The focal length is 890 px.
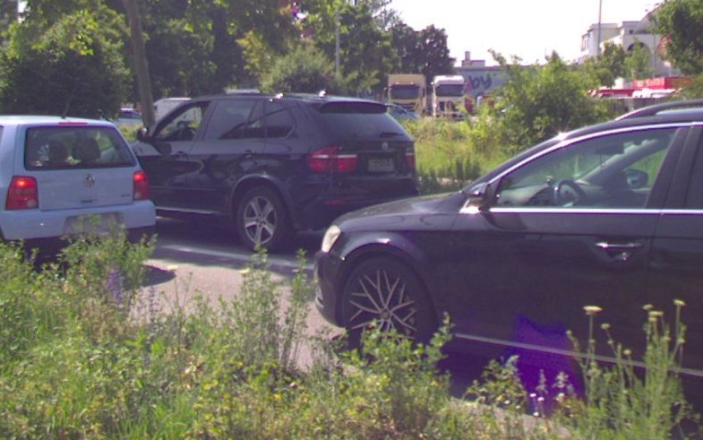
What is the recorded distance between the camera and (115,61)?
35.3m

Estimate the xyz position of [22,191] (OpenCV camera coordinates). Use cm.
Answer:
(-284, -25, 769)

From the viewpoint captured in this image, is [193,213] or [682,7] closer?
[193,213]

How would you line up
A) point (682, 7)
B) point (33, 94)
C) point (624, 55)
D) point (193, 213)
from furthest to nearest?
point (624, 55)
point (682, 7)
point (33, 94)
point (193, 213)

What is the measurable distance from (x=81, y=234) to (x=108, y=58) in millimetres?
28014

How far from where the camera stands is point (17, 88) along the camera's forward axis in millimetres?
33366

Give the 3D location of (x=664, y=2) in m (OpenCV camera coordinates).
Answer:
(14.05, -9.46, 39.40)

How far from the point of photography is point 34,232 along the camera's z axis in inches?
297

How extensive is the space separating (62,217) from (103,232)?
1.44ft

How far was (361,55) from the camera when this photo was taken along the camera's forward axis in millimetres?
53971

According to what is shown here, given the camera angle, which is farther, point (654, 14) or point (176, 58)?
point (176, 58)

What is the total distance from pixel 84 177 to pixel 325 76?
19.6m

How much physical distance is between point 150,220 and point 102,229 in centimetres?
57

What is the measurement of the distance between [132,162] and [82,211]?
30.5 inches

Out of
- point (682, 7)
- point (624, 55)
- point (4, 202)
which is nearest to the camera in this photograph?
point (4, 202)

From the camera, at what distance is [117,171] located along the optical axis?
831 cm

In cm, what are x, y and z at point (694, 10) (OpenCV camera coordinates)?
(1470, -873, 3773)

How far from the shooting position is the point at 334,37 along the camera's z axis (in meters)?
19.1

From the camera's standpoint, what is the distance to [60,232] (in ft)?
25.0

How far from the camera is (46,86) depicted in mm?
33575

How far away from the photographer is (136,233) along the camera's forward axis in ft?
27.2

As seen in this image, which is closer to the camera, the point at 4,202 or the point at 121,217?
the point at 4,202

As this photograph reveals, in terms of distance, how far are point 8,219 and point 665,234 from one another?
5.54 metres
